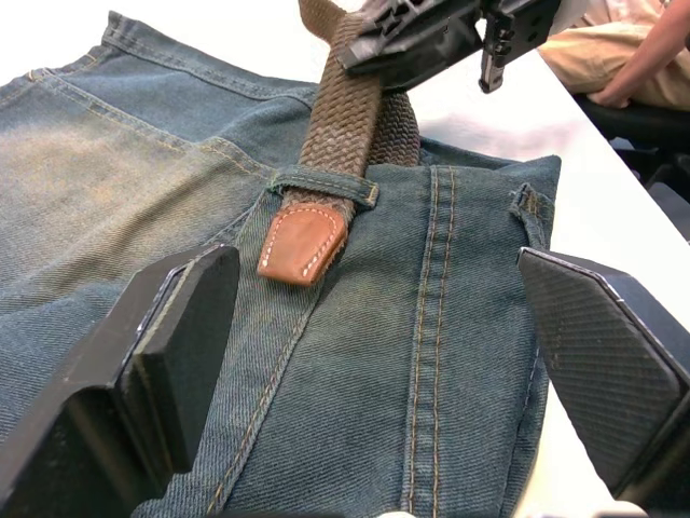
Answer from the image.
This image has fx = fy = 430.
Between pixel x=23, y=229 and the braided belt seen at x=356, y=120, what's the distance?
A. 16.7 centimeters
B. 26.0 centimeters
A
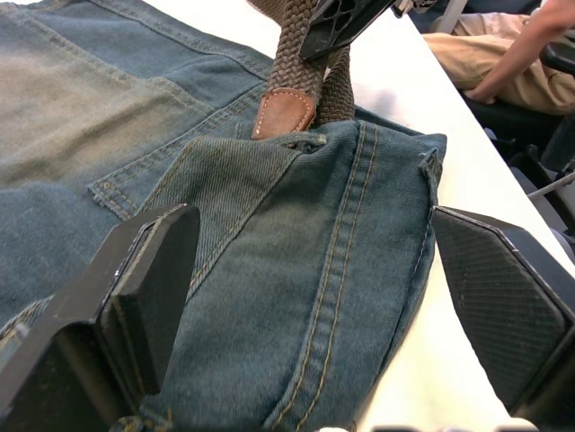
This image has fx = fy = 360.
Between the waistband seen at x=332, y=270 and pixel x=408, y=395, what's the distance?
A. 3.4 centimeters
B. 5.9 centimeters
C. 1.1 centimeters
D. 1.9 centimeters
B
